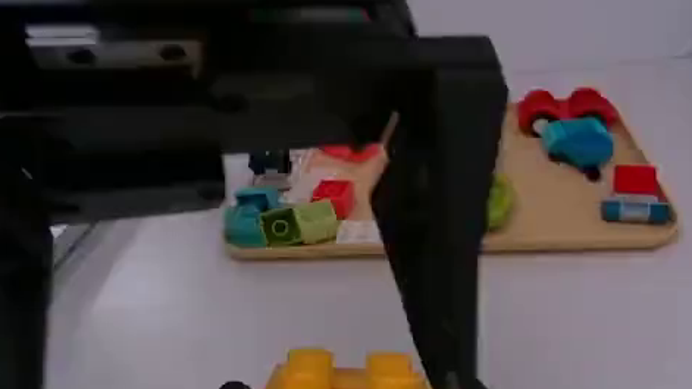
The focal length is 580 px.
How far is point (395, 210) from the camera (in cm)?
16.2
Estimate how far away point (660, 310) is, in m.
0.379
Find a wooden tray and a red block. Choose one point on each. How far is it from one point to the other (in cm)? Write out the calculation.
Wooden tray: pixel (556, 212), depth ~ 48.3 cm
Red block: pixel (340, 190), depth ~ 52.4 cm
Difference across the image ~ 18.3 cm
Depth difference = 52.4 - 48.3 = 4.1 cm
Total distance = sqrt(difference across the image**2 + depth difference**2) = sqrt(18.3**2 + 4.1**2) = 18.8 cm
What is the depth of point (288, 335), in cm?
41.1
